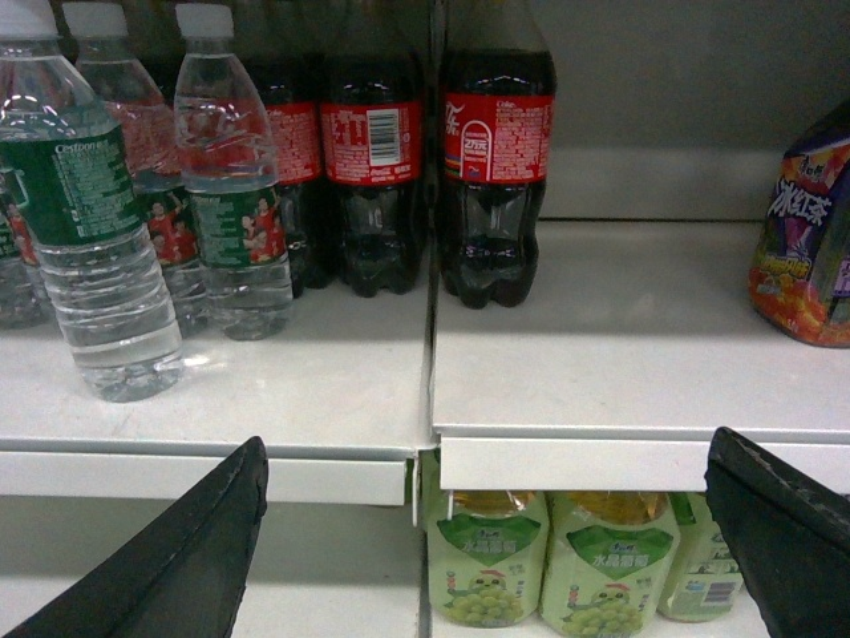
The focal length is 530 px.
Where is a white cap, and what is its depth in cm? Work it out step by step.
Position in the image: (202, 20)
Opposite edges: (178, 21), (231, 21)
Size in the image = 231 − 178 = 53 px
Real size ≈ 3.0 cm
Depth = focal length × real size / size in the image = 530 × 3.0 / 53 = 30.0 cm
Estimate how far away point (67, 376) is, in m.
0.364
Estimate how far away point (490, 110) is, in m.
0.359
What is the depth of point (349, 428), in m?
0.325
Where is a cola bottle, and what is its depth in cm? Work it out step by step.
Position in the image: (500, 79)
Opposite edges: (445, 152), (547, 156)
Size in the image = √((547 − 445)² + (156 − 152)²) = 102 px
Real size ≈ 7.4 cm
Depth = focal length × real size / size in the image = 530 × 7.4 / 102 = 38.5 cm
